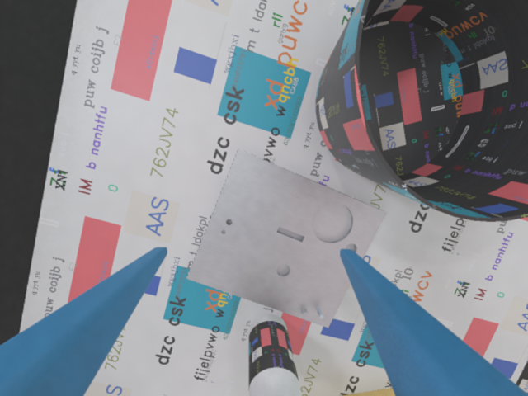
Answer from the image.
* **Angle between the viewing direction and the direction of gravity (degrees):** 11
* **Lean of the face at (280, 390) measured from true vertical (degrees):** 25
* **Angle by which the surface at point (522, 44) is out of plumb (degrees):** 6
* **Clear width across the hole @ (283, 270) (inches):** 0.7
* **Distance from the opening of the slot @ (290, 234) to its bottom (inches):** 0.3
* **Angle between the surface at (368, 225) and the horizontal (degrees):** 0
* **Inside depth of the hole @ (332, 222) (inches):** 0.2
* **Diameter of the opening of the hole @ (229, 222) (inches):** 0.3
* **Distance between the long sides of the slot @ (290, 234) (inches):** 0.3
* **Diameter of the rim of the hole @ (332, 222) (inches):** 2.1
